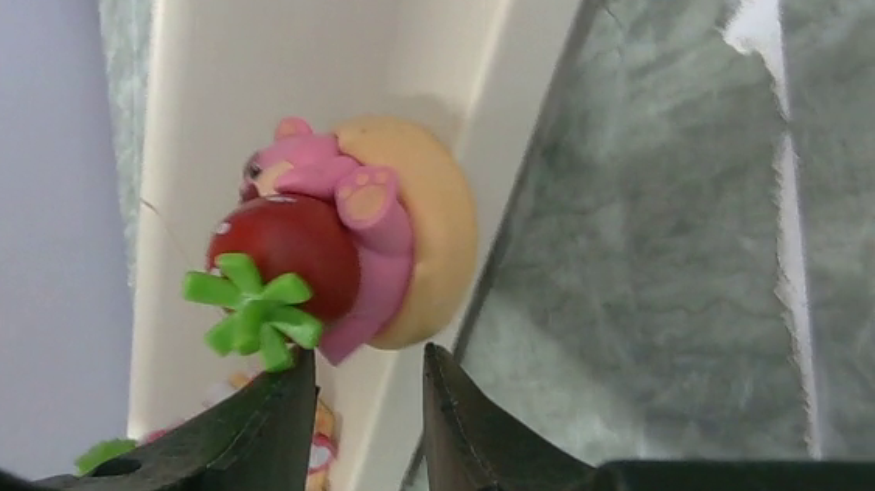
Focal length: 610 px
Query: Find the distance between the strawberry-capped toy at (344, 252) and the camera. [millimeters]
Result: 124 mm
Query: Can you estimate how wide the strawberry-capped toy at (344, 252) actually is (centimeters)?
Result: 5.8 cm
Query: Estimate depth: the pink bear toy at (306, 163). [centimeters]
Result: 13.2 cm
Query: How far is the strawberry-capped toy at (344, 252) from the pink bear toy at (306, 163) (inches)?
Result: 0.9 in
